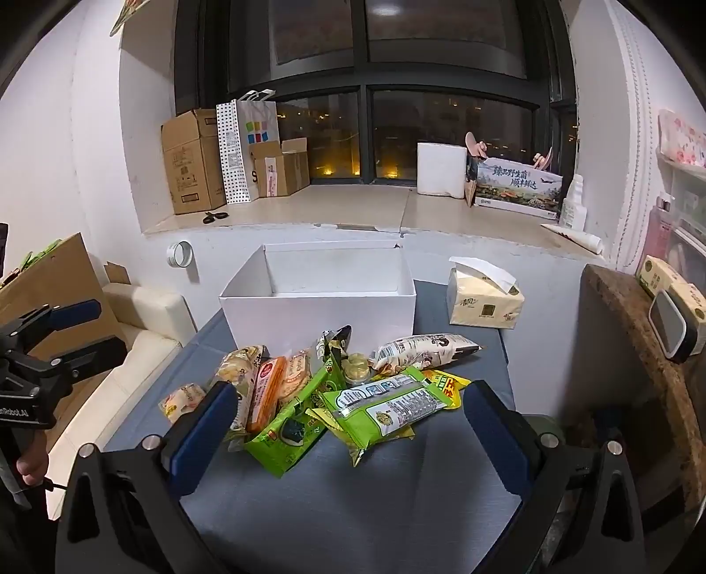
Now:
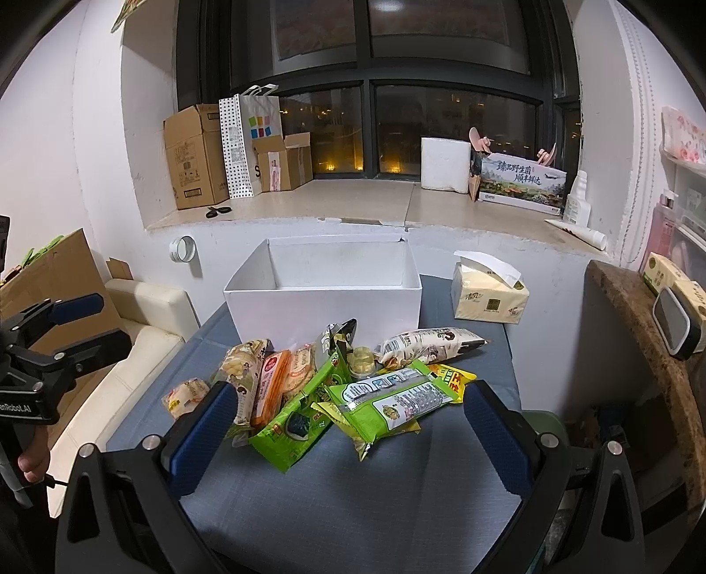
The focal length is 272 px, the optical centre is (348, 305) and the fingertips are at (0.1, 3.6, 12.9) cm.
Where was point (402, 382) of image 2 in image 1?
[396, 388]
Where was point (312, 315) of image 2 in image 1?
[306, 321]
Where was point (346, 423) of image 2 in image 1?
[340, 429]
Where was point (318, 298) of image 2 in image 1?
[313, 305]
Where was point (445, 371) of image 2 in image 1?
[439, 377]
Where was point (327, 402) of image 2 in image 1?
[321, 408]
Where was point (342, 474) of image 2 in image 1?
[336, 479]
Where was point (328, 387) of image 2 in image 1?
[322, 393]
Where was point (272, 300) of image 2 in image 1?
[267, 307]
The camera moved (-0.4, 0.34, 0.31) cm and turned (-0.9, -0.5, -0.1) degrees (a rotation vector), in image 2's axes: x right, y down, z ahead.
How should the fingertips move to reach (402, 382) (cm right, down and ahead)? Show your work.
Same point in image 1: (396, 388)
Lens distortion: small
Without the rotation = (396, 388) rotated by (0.9, 0.5, 0.1) degrees = (398, 384)
Parallax in x = 398 - 402 = -4 px, too small to triangulate
Depth ~ 29.5 cm
Right of the camera ~ 6.2 cm
Down from the camera ~ 8.7 cm
From the fingertips = (right, down, depth) - fingertips = (6.2, 8.7, 29.5) - (0.1, 3.6, 12.9) = (6.1, 5.1, 16.6) cm
If I closed now, would that point be between the fingertips? no
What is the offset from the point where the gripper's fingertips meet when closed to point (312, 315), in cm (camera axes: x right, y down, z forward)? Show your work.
Same point in image 1: (306, 321)
Lens distortion: small
Without the rotation = (306, 321) rotated by (0.9, 0.5, 0.1) degrees = (308, 317)
Parallax in x = 308 - 312 = -4 px, too small to triangulate
Depth ~ 38.0 cm
Right of the camera = (x - centre x) * depth / focal length = (312 - 348) * 38.0 / 272 = -5.0 cm
Down from the camera = (y - centre y) * depth / focal length = (315 - 305) * 38.0 / 272 = 1.4 cm
From the fingertips = (right, down, depth) - fingertips = (-5.0, 1.4, 38.0) - (0.1, 3.6, 12.9) = (-5.1, -2.2, 25.1) cm
If I closed now, would that point be between the fingertips? no
